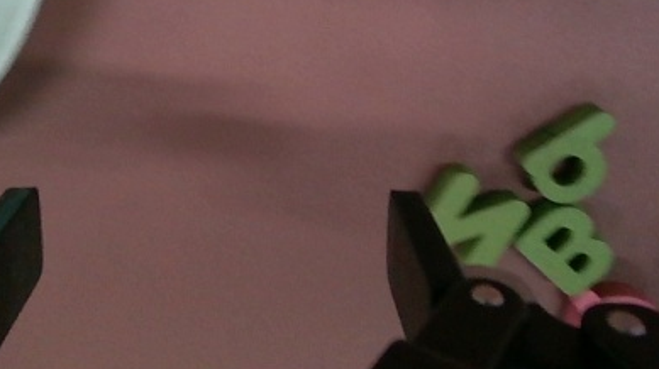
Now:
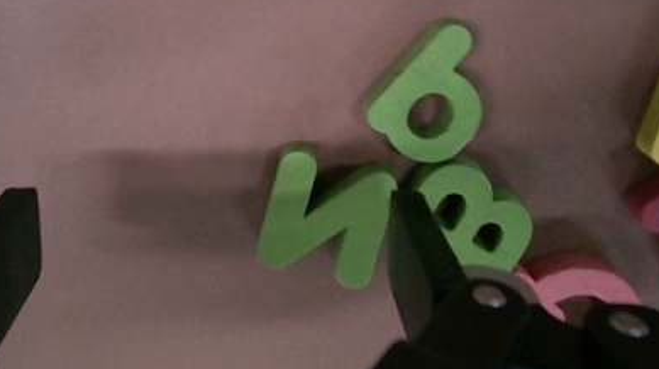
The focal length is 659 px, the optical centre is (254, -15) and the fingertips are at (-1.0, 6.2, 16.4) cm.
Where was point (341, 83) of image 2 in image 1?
[503, 131]
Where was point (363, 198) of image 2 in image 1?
[503, 216]
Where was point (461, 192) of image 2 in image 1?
[570, 227]
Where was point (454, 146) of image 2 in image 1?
[576, 195]
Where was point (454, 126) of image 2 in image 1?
[582, 181]
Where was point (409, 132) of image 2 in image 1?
[548, 178]
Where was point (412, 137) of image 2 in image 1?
[549, 182]
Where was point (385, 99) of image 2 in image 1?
[540, 150]
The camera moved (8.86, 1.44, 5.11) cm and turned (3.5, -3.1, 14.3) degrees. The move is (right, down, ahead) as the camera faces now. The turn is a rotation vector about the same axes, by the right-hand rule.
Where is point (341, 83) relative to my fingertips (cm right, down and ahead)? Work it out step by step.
Match in image 1: (503, 131)
Lens distortion: small
Corrected for the turn = (503, 131) rotated by (-3.5, 3.1, -14.3) degrees = (583, 104)
Shift in x = 583 - 341 = 242 px
Pixels from centre = 583 - 254 = 329 px
Depth = (focal length * move right - pixels from centre * move ahead) / shift = (659 * 8.86 - 329 * 5.11) / 242 = (5838.74 - 1681.19) / 242 = 4157.55 / 242 = 17.2 cm
Right of the camera = (x - centre x) * depth / focal length = (341 - 254) * 17.2 / 659 = 2.3 cm
Down from the camera = (y - centre y) * depth / focal length = (83 - (-15)) * 17.2 / 659 = 2.6 cm
From the fingertips = (right, down, depth) - fingertips = (2.3, 2.6, 17.2) - (-1.0, 6.2, 16.4) = (3.3, -3.6, 0.8) cm
Between the fingers? no
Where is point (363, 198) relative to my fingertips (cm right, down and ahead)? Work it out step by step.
Match in image 1: (503, 216)
Lens distortion: small
Corrected for the turn = (503, 216) rotated by (-3.5, 3.1, -14.3) degrees = (607, 191)
Shift in x = 607 - 363 = 244 px
Pixels from centre = 607 - 254 = 353 px
Depth = (focal length * move right - pixels from centre * move ahead) / shift = (659 * 8.86 - 353 * 5.11) / 244 = (5838.74 - 1803.83) / 244 = 4034.91 / 244 = 16.5 cm
Right of the camera = (x - centre x) * depth / focal length = (363 - 254) * 16.5 / 659 = 2.7 cm
Down from the camera = (y - centre y) * depth / focal length = (198 - (-15)) * 16.5 / 659 = 5.3 cm
From the fingertips = (right, down, depth) - fingertips = (2.7, 5.3, 16.5) - (-1.0, 6.2, 16.4) = (3.7, -0.9, 0.1) cm
Between the fingers? maybe
